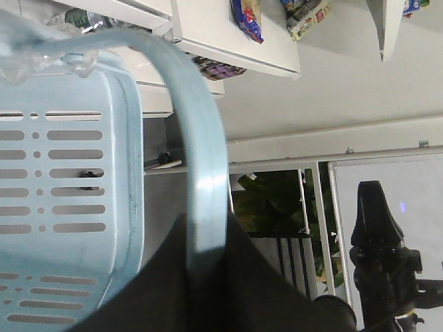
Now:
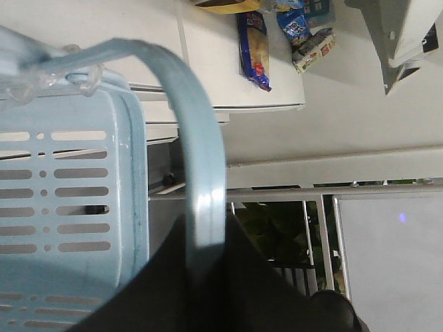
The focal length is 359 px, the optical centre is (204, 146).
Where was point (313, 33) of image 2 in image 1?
out of view
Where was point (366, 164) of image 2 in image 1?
[363, 135]
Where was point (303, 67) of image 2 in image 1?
[298, 33]
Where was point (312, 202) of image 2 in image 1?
[308, 173]
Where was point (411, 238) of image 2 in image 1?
[407, 203]
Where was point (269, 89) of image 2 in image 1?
[262, 40]
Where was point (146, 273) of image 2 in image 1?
on the gripper
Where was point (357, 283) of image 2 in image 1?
hidden
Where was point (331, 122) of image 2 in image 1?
[327, 94]
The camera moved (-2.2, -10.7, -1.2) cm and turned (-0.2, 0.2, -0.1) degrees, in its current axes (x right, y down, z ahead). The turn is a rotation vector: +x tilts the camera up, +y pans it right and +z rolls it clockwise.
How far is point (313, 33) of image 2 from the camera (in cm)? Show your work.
Same point in image 1: out of view, so can't triangulate
Depth by eye: about 115.1 cm
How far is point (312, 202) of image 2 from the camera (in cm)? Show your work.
Same point in image 1: (308, 173)
Lens distortion: small
Corrected for the turn = (308, 173) rotated by (0.2, -0.2, 0.1) degrees = (307, 172)
Shift in y = 172 - 202 = -30 px
Pixels from centre = 172 - 146 = 26 px
Depth = (focal length * move down - pixels from centre * move ahead) / shift = (359 * (-10.7) - 26 * (-1.2)) / (-30) = (-3841.3 - (-31.2)) / (-30) = -3810.1 / (-30) = 127.0 cm
